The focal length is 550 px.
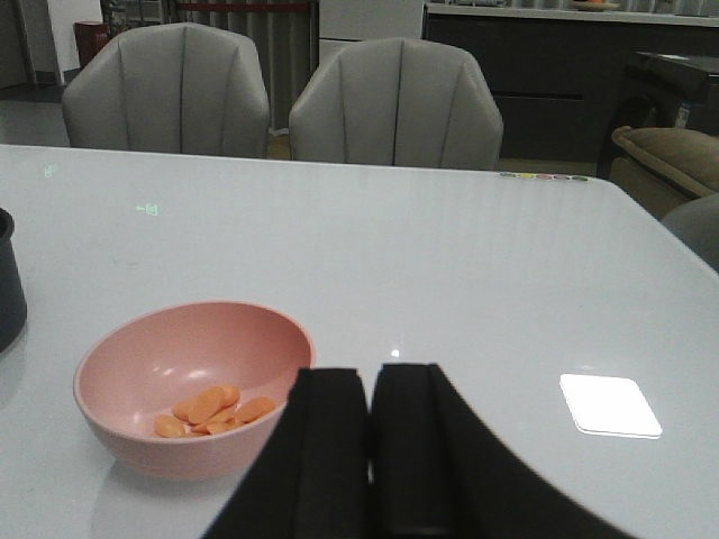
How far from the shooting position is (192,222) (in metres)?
0.661

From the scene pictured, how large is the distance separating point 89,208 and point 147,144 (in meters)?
0.749

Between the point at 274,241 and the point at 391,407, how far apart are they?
0.529 m

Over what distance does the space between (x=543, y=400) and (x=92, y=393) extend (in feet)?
0.972

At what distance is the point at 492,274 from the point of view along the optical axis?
0.571 metres

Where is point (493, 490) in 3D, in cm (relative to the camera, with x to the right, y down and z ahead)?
(1.9, 3.1, 7.5)

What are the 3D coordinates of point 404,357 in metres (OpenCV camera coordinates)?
(0.038, 0.080, 0.436)

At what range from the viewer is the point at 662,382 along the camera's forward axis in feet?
1.386

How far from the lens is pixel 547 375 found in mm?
423

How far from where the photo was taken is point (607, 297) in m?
0.538

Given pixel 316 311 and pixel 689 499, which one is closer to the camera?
pixel 689 499

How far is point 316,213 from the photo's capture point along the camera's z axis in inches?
27.68

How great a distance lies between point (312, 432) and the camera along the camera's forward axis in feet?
0.307

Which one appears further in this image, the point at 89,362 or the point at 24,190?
the point at 24,190

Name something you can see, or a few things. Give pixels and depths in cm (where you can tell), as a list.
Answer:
- pink bowl (193, 382): 38.0 cm
- ham (214, 410): 35.3 cm
- pot (9, 281)
- white worktop (449, 258): 60.0 cm

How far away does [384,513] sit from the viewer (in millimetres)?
81

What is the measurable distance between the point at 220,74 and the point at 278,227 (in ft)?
2.661
